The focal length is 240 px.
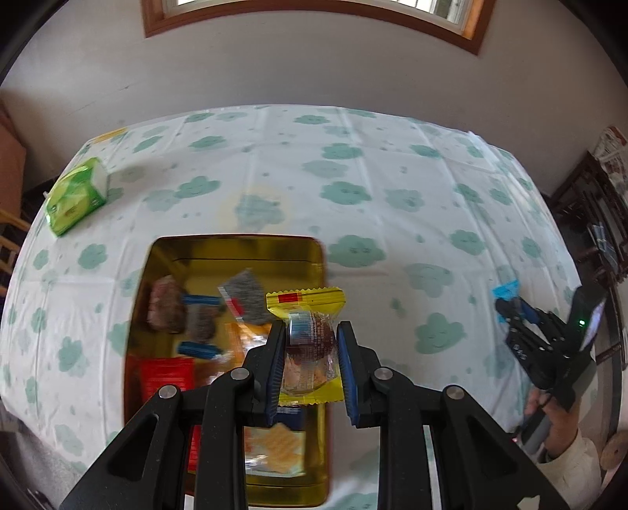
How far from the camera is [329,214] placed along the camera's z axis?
29.8 cm

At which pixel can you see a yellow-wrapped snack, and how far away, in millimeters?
(308, 345), 111 millimeters

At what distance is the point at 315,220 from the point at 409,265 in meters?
0.126

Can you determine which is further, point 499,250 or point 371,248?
point 499,250

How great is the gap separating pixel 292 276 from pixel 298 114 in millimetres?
358

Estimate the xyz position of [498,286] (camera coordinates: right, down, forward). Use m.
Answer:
(0.266, 0.028, 0.271)

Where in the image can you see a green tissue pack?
[77, 196]

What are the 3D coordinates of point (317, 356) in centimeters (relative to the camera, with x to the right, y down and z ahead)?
(0.2, 4.3, 11.0)

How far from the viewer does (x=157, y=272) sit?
0.214m

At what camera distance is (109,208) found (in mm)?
284

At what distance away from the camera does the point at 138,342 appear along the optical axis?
0.174 meters

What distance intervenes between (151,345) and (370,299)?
0.235 metres

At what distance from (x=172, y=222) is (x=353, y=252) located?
235 mm

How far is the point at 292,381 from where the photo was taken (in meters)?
0.109

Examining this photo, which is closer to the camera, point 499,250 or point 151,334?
point 151,334

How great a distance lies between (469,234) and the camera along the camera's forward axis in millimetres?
308

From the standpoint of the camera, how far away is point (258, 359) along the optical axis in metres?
0.086

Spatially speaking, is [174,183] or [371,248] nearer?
[371,248]

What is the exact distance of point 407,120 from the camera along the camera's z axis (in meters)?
0.455

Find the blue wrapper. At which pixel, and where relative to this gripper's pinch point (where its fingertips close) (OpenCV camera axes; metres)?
[505,291], offset (0.259, -0.002, 0.117)

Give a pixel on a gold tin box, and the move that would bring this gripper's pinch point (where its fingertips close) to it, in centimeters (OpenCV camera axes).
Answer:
[236,251], offset (-7.8, -5.0, 10.9)
